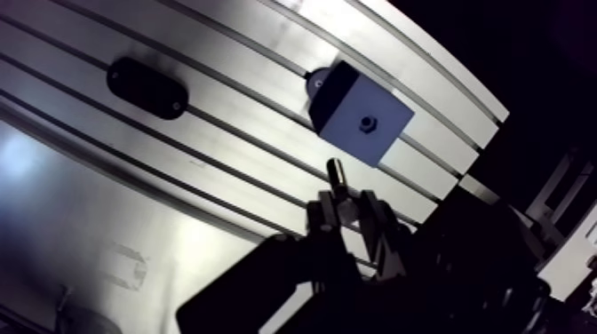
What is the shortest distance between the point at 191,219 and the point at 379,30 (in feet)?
1.099

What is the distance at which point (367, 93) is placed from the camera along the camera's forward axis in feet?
1.033

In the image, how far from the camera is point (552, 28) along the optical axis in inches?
44.06

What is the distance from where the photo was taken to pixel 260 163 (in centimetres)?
42.2

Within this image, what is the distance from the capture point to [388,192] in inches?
18.02

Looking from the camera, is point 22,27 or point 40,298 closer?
point 22,27

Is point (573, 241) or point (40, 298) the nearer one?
point (40, 298)

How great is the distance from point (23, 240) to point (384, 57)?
2.005ft

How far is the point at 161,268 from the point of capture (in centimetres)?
48.3

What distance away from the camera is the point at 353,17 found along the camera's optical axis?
0.342 m

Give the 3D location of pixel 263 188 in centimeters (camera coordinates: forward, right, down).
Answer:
(44.4, -2.9, 2.4)

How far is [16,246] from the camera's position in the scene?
1.459 ft

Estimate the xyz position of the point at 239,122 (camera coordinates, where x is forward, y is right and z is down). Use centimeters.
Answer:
(39.4, -5.4, -5.6)

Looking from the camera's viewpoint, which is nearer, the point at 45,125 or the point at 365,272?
the point at 45,125

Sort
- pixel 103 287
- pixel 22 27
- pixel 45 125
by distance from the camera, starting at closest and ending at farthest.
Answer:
pixel 22 27 < pixel 45 125 < pixel 103 287

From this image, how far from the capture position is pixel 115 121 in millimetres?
378

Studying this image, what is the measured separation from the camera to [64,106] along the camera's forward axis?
36.0cm

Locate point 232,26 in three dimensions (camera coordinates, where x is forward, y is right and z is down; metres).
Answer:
(0.338, -0.057, -0.154)

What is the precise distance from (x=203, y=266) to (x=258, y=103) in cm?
26.0

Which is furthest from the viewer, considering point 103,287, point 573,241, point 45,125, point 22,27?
point 573,241

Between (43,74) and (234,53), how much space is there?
249 mm

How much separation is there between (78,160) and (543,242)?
2702 millimetres

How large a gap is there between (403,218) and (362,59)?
9.85 inches
